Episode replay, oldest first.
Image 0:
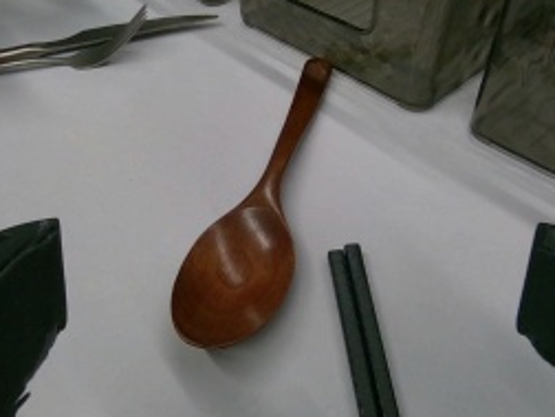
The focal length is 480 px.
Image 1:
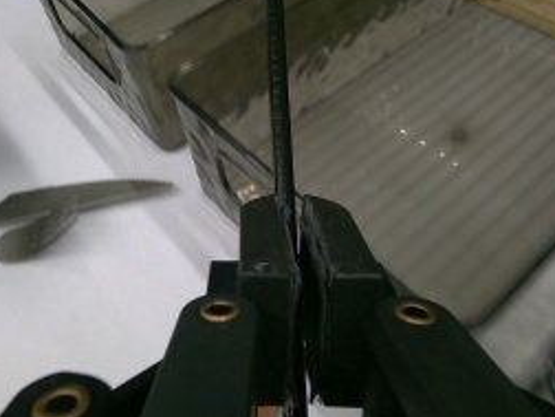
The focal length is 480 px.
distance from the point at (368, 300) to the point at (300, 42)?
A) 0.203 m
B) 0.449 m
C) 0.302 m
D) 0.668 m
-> A)
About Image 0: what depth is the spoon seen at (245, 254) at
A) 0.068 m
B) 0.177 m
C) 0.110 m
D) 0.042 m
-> B)
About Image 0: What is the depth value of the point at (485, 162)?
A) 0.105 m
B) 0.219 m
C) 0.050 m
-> B)
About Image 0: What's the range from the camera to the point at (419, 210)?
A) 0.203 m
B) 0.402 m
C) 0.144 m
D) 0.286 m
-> A)
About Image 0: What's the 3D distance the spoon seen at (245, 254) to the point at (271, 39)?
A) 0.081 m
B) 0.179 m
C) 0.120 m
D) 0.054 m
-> B)
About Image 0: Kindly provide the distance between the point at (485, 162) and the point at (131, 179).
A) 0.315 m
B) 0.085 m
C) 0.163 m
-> C)
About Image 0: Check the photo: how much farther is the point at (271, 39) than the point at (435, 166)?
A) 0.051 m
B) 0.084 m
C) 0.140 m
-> B)
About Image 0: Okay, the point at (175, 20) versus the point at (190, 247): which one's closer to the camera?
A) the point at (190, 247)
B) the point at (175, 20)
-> A)
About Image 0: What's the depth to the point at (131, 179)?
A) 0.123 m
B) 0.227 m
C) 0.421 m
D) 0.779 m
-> B)
